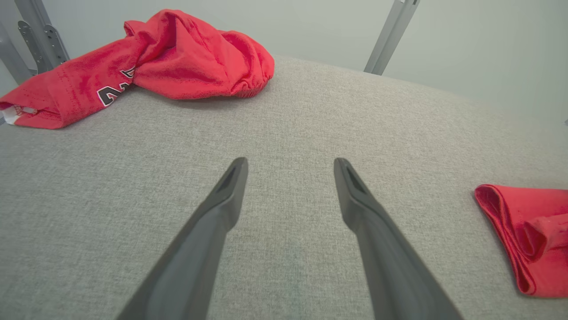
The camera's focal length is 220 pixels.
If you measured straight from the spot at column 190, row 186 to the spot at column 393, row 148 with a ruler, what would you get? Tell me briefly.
Roughly 21.3 cm.
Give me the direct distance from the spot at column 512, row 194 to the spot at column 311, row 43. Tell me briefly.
I get 61.1 cm.
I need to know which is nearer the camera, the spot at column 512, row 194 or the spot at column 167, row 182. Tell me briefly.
Going with the spot at column 167, row 182.
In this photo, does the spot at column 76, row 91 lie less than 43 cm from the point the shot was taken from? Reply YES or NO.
YES
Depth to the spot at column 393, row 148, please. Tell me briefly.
24.3 cm from the camera.
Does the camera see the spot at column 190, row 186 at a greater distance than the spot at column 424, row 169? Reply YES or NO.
NO
